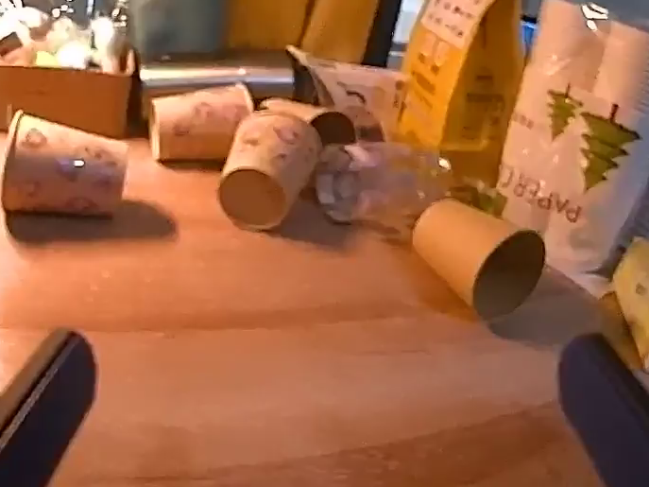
Operator: Hey, quick question: would the plain tan paper cup located at column 491, row 260 be narrow enough for the gripper if the fingers open to 5 in? (Y/N)
Robot: Y
Operator: Right or left: which way would the plain tan paper cup located at column 491, row 260 need to move to be horizontally centred in the frame?
Robot: left
